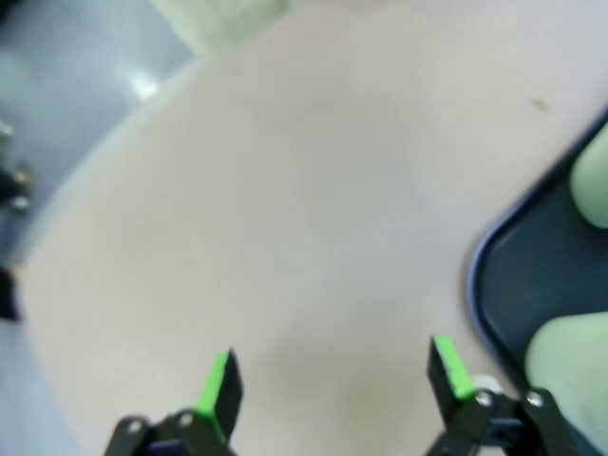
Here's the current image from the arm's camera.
The surface at x=28, y=80 appears at a camera distance of 103.2cm.
Given the surface at x=566, y=345 and the surface at x=213, y=268, the farther one from the lens is the surface at x=213, y=268.
Depth-wise, of the surface at x=317, y=34 and the surface at x=435, y=405, the nearer is the surface at x=435, y=405.
Comparing how far the surface at x=330, y=416 and the surface at x=136, y=332 are from the camera, the farther is the surface at x=136, y=332.
The direct distance between the surface at x=435, y=405 and the surface at x=136, y=332 works out to 27.2cm.
The distance of the surface at x=213, y=268 from the surface at x=317, y=34 is about 24.4cm.
